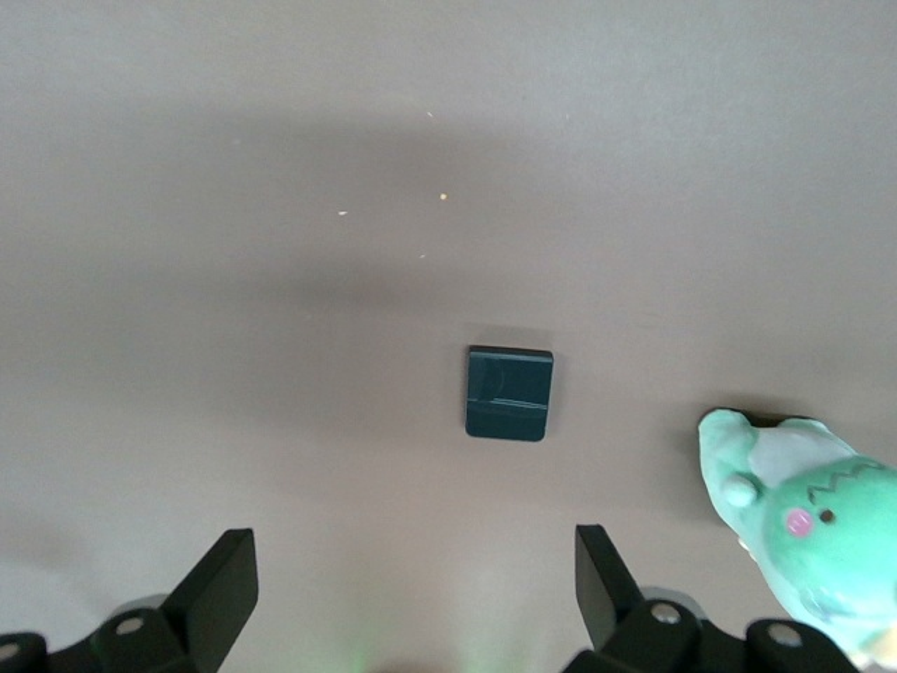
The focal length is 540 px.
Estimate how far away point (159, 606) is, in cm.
11.3
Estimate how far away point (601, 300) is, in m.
0.439
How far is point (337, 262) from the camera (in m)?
0.452
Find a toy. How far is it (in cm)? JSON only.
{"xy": [813, 527], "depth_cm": 32.5}
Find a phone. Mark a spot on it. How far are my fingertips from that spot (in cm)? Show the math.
Where the fingertips would meet: pixel (416, 536), depth ≈ 16.4 cm
Phone: pixel (508, 393), depth ≈ 46.6 cm
Ahead = object depth - fingertip depth = 46.6 - 16.4 = 30.2 cm
Right of the fingertips ≈ 5.9 cm
Down from the fingertips ≈ -1.3 cm
Distance = √(ahead² + right² + down²) = √(30.2² + 5.9² + (-1.3)²) = 30.8 cm
